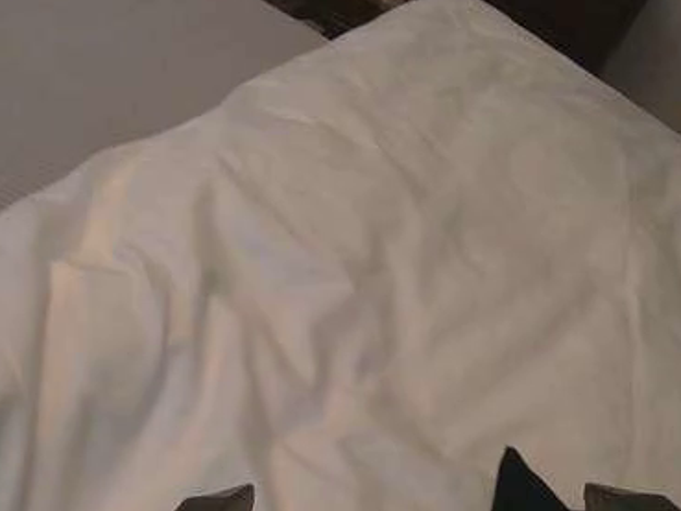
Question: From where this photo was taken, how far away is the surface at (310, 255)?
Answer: Approx. 47.5 centimeters.

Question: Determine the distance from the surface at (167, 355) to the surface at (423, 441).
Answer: Approx. 14.4 centimeters.

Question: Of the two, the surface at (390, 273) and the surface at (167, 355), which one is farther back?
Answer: The surface at (390, 273).

